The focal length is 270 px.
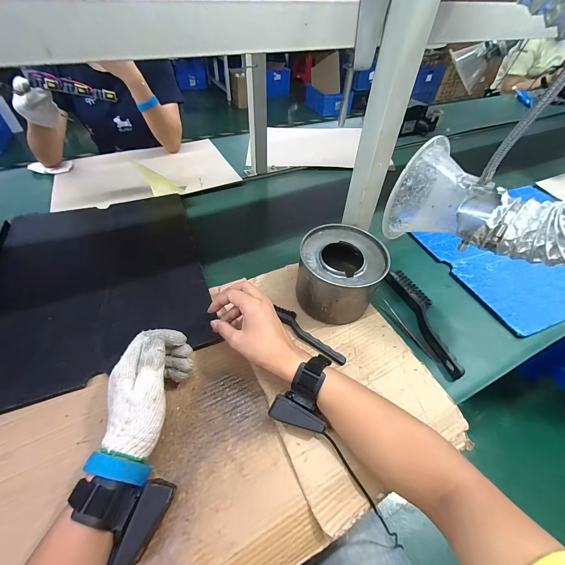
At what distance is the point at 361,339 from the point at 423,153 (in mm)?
307

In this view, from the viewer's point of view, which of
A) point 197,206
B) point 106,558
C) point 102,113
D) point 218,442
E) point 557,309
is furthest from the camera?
point 102,113

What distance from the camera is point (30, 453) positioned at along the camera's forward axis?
0.342 m

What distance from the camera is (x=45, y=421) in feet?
1.201

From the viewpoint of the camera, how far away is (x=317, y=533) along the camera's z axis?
0.316 m

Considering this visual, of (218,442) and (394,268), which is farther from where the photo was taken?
(394,268)

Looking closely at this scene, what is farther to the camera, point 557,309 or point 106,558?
point 557,309

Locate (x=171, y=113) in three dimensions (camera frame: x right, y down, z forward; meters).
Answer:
(-0.348, -0.532, 0.861)

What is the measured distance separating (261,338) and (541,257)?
38.2 cm

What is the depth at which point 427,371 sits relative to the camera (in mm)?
422

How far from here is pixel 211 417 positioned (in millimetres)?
374

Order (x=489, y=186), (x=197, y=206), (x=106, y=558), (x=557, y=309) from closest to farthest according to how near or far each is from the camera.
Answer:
1. (x=106, y=558)
2. (x=489, y=186)
3. (x=557, y=309)
4. (x=197, y=206)

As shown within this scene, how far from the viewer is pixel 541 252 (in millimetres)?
353

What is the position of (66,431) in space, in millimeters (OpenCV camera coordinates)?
(-281, 194, 357)

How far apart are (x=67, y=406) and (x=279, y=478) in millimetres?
307

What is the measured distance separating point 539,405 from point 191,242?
55.00 inches

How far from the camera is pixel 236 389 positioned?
0.401 meters

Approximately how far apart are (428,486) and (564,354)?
1.170 meters

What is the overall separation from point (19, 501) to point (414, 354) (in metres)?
0.549

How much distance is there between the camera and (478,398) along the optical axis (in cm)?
109.0

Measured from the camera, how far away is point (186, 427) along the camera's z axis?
1.198 ft

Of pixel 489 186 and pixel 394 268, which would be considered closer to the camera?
pixel 489 186

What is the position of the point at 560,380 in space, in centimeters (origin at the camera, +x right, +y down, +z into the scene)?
(105.8, 37.3, 104.2)
